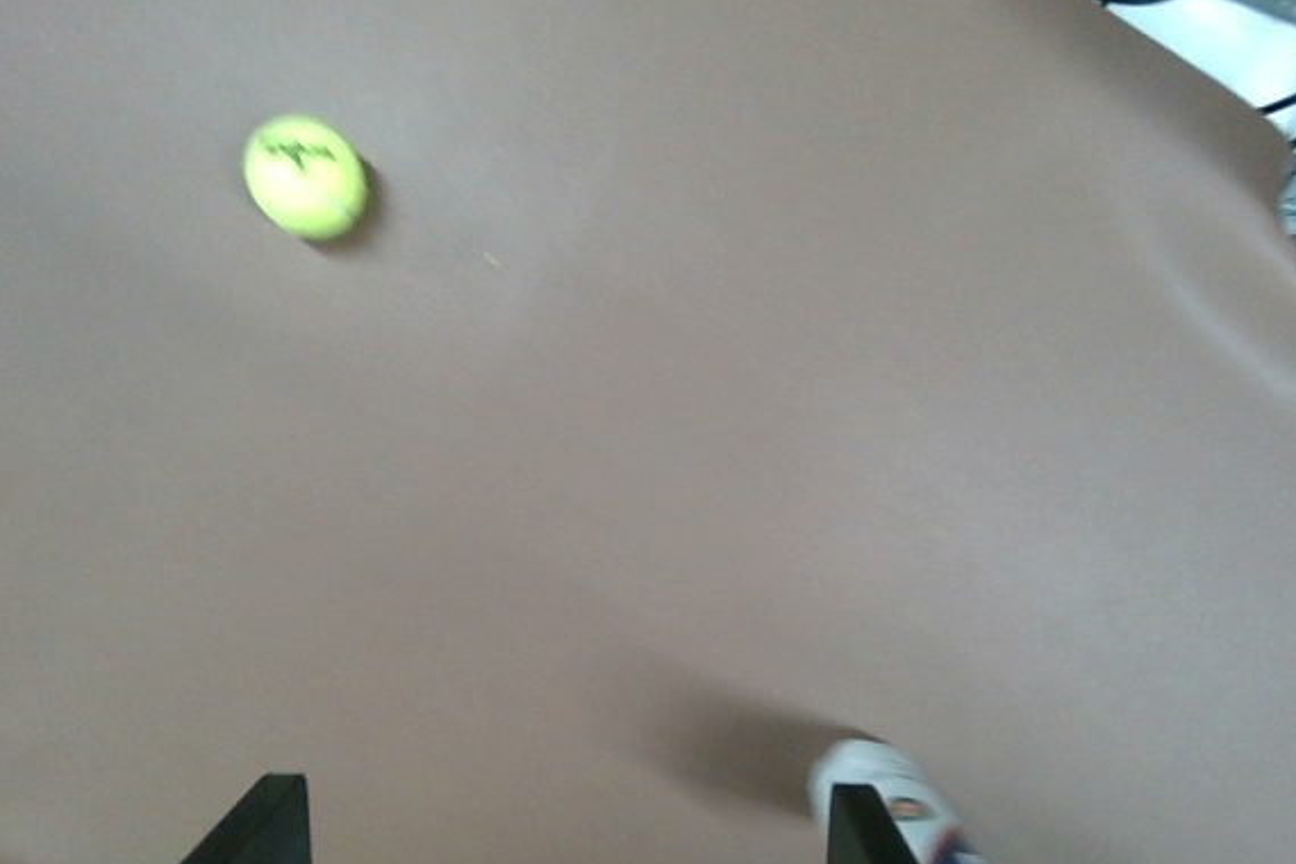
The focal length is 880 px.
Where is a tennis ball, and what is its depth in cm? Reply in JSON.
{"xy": [303, 169], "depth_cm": 52.9}
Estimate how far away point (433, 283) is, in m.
0.595
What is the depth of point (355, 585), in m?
0.622
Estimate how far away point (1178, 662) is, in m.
0.625
